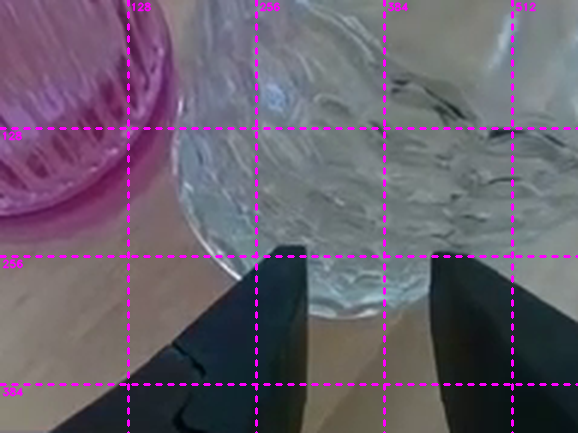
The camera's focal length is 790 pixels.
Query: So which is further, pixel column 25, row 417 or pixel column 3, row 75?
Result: pixel column 25, row 417
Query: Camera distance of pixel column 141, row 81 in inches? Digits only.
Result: 5.8
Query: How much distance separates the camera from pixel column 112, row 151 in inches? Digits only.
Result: 6.0
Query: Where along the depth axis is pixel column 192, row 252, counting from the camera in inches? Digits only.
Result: 6.5
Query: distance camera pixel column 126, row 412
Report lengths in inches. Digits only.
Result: 2.5
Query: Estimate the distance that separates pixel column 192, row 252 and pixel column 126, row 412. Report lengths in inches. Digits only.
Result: 4.1
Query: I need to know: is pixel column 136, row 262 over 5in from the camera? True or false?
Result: true
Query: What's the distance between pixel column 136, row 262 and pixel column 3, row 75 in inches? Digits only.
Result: 2.3
